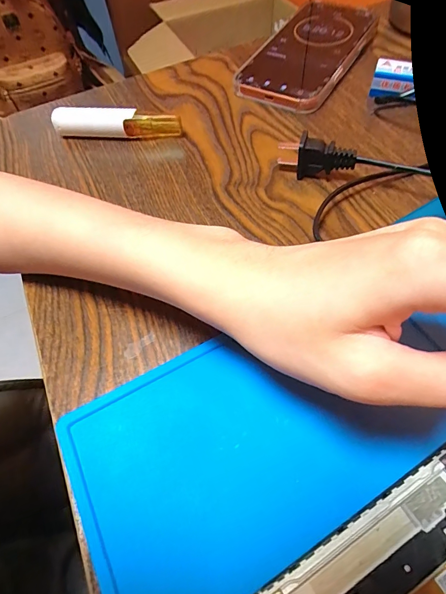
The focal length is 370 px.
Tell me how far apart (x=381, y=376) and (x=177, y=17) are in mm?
947

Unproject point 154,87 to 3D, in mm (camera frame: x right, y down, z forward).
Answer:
(-64, -195, 343)

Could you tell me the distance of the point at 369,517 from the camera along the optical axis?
5.93 inches

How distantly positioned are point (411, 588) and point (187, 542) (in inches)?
3.49

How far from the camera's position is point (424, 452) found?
6.44 inches

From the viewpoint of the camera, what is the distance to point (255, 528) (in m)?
0.158

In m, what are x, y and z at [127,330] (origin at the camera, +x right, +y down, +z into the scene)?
(-0.054, 0.019, 0.211)

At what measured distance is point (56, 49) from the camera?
77.0cm

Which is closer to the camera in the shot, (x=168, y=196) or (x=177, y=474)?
(x=177, y=474)

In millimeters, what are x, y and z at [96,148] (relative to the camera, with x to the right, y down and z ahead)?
(-106, -124, 309)

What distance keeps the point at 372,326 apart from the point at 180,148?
0.238 m

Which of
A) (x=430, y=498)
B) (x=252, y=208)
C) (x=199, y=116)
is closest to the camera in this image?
(x=430, y=498)

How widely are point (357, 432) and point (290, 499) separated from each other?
0.044m

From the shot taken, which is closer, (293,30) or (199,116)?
(199,116)

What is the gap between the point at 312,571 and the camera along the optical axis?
143 millimetres

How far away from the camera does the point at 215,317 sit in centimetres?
15.0

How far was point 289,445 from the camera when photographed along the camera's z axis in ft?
0.563

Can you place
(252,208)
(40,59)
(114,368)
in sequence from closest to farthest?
(114,368) < (252,208) < (40,59)

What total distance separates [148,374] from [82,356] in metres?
0.041

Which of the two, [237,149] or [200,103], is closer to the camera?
[237,149]

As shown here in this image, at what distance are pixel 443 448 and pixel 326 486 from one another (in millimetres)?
54

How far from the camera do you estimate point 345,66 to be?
32.4 cm

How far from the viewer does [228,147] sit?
29.1 cm
